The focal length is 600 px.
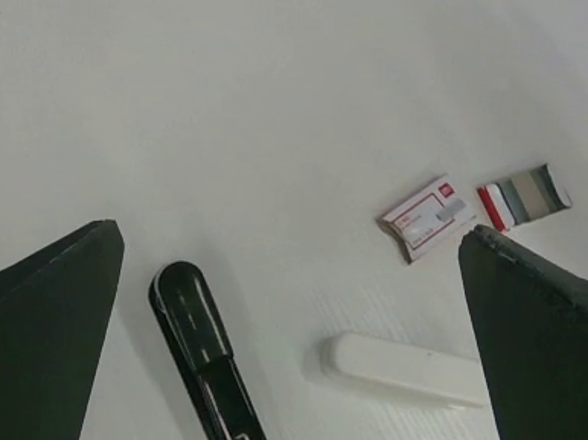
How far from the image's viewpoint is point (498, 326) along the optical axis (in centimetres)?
12.5

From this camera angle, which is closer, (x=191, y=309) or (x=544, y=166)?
(x=191, y=309)

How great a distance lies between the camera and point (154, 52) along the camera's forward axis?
1.480 ft

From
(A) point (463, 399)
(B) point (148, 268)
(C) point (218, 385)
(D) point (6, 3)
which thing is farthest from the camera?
(D) point (6, 3)

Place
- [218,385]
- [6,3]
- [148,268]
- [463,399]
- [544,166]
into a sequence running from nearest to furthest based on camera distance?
[218,385]
[463,399]
[148,268]
[6,3]
[544,166]

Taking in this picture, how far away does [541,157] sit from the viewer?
1.611ft

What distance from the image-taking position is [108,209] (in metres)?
0.410

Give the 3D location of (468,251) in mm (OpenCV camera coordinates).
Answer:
(42, 7, 145)

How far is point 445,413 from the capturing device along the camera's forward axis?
1.365ft

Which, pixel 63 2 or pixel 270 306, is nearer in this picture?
pixel 270 306

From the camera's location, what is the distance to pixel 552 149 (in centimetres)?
49.5

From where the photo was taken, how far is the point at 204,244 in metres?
0.416

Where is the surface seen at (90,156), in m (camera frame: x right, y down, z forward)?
(-0.145, -0.046, 0.418)

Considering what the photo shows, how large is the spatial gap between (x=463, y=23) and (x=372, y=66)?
0.103 metres

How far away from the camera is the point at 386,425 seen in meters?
0.406

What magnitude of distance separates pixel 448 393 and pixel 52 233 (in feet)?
0.900

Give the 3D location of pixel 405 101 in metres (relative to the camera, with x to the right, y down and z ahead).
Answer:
(0.092, -0.098, 0.482)

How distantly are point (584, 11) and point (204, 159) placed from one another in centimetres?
39.1

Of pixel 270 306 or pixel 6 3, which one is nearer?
pixel 270 306

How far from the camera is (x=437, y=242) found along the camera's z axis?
45.0cm

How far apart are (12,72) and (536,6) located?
45.8 centimetres

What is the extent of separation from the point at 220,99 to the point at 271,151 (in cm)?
5.7

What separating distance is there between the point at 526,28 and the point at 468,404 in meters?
0.341
